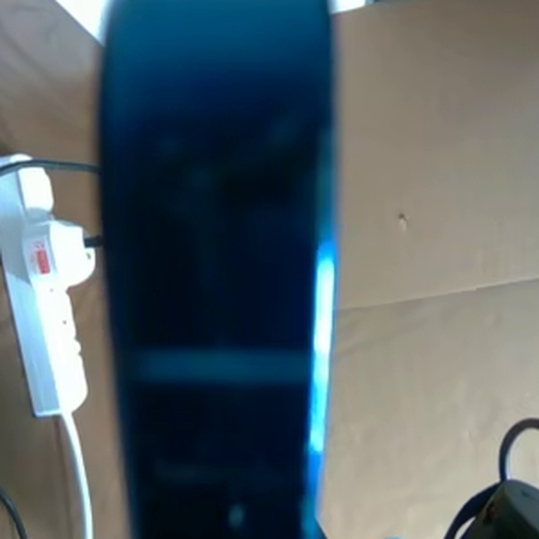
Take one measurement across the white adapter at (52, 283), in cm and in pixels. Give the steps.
Actual span ≈ 19.3 cm
Opposite edges: (28, 170), (79, 405)
Span in pixels = sqrt((79 - 28)^2 + (405 - 170)^2) = 240 px
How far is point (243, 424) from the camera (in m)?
0.050
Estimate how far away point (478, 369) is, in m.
0.835
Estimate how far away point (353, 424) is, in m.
0.874
